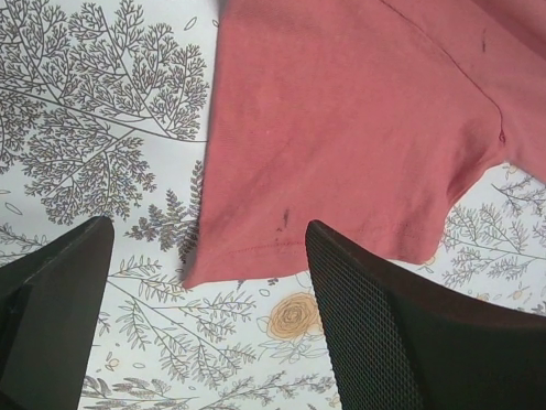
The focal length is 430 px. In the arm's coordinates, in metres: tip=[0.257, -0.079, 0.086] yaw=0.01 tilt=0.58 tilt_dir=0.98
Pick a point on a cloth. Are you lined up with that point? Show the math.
Cloth: at (395, 41)
Going straight down, the gripper lands at: (155, 158)
Error right in the picture ≈ 0.133 m
Error up in the picture ≈ 0.052 m
Picture right, in the arm's axes = (cos(yaw), sin(yaw)) = (cos(0.01), sin(0.01)) = (1.000, 0.010)
Picture up, in the arm's axes = (-sin(yaw), cos(yaw)) = (-0.010, 1.000)
Move = error right · picture right + error up · picture up = 0.133 · (1.000, 0.010) + 0.052 · (-0.010, 1.000) = (0.132, 0.053) m
New position = tip + move = (0.257, -0.079) + (0.132, 0.053) = (0.389, -0.026) m
Distance to move = √(0.132² + 0.053²) = 0.142 m
Lined up (within 0.02 m)? 0.142 ≥ 0.02, so no
